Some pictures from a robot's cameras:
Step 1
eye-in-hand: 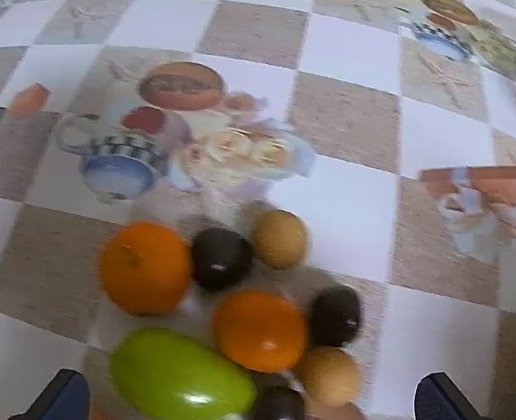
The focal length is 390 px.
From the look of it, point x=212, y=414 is 130 mm from the camera.
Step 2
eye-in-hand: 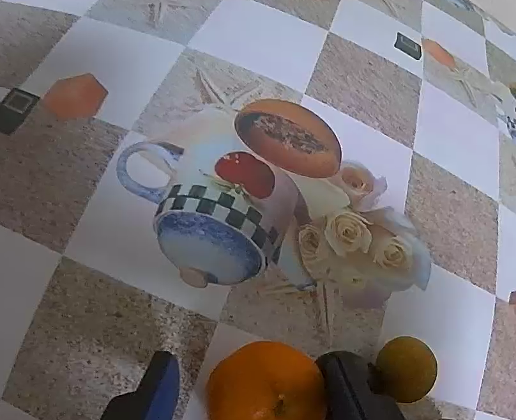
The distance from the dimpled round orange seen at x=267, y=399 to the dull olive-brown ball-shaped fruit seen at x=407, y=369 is 61 mm.
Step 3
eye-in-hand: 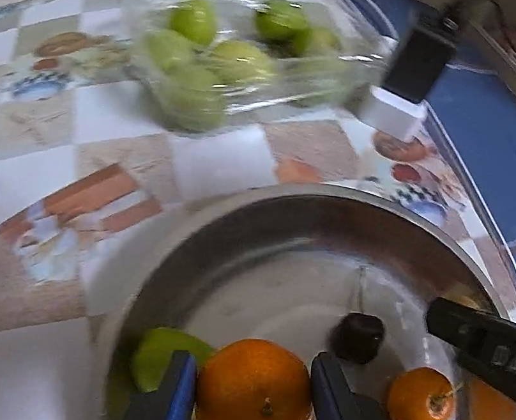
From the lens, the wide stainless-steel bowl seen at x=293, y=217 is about 219 mm away.
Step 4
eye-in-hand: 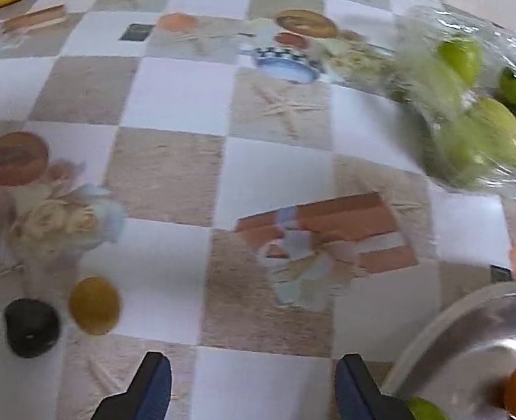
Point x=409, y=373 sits 153 mm from the camera.
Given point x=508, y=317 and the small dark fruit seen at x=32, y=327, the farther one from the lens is point x=508, y=317.
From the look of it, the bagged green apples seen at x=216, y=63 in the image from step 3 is 261 mm from the camera.
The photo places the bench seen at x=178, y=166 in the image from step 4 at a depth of 217 mm.
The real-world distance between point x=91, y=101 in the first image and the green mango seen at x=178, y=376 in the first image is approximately 172 mm.
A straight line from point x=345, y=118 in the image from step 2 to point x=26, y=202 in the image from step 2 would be 156 mm long.
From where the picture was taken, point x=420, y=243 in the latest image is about 218 mm away.
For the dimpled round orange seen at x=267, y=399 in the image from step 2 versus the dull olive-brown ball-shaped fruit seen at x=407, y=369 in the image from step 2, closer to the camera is the dimpled round orange.
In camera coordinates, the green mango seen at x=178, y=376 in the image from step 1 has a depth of 129 mm.
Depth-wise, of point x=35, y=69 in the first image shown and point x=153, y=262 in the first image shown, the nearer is point x=153, y=262 in the first image shown.
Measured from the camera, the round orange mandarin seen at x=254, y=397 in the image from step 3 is 101 mm away.
